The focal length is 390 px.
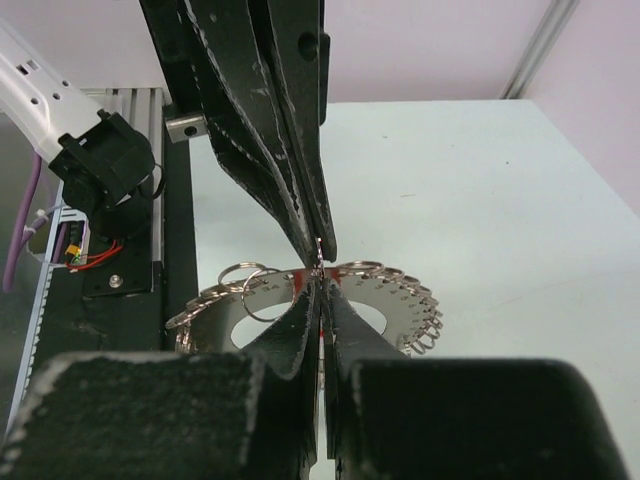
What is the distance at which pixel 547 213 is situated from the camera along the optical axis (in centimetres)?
62.0

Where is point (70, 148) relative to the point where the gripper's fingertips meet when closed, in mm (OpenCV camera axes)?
(-240, -106, 218)

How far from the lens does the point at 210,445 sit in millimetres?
30

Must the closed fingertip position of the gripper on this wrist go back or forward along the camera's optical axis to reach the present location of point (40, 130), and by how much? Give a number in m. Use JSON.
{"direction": "forward", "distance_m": 0.211}

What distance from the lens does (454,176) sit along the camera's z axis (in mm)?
651

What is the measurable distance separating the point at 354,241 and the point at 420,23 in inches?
18.00

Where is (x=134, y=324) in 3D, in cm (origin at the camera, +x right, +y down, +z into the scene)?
(-20.5, 8.9, 42.0)

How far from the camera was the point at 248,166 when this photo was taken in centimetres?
19.9

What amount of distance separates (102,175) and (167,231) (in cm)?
13.7

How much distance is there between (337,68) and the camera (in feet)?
2.481

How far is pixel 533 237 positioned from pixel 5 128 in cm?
80.2

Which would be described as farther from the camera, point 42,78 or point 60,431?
point 42,78

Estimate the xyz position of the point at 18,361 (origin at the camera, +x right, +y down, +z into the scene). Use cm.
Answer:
(-30.1, 11.7, 38.1)

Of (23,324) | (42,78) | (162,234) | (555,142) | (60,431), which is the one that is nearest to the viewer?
(60,431)

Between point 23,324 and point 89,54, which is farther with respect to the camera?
point 89,54

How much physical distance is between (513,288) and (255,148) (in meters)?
0.455

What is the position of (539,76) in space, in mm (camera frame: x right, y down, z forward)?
(452, -349, 814)

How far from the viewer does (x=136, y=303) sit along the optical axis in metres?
0.435

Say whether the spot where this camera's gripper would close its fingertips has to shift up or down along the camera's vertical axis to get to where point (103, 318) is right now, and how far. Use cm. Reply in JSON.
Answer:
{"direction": "down", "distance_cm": 6.5}

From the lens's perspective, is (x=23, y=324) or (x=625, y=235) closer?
(x=23, y=324)

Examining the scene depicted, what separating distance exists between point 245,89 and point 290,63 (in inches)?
0.87

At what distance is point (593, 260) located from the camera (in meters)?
0.568

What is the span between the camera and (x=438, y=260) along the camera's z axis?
0.540 meters

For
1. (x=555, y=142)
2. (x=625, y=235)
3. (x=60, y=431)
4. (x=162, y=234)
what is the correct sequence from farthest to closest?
1. (x=555, y=142)
2. (x=625, y=235)
3. (x=162, y=234)
4. (x=60, y=431)

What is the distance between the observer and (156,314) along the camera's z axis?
431 mm

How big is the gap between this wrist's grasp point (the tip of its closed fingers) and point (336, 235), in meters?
0.396

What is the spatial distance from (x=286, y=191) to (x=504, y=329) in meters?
0.406
